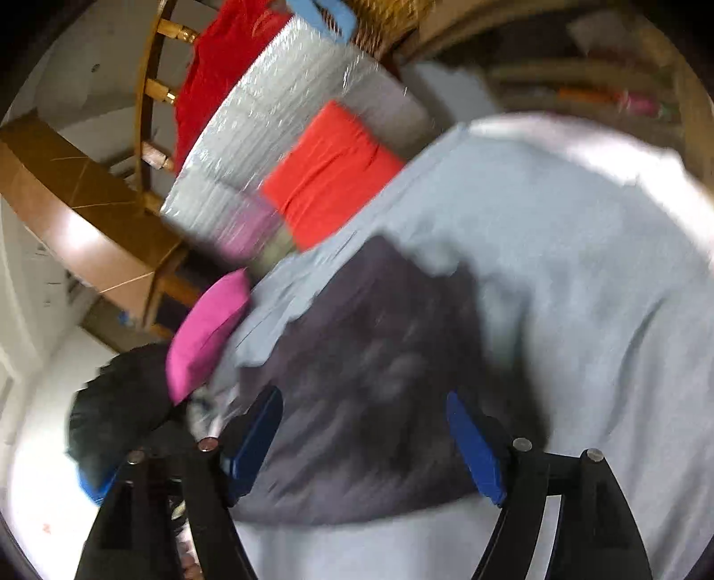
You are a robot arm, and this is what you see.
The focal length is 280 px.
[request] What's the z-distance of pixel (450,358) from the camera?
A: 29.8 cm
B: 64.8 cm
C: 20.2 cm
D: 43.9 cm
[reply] C
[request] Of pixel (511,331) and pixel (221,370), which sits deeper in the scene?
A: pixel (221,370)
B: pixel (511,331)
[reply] A
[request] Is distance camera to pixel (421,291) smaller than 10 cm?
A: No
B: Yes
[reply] A
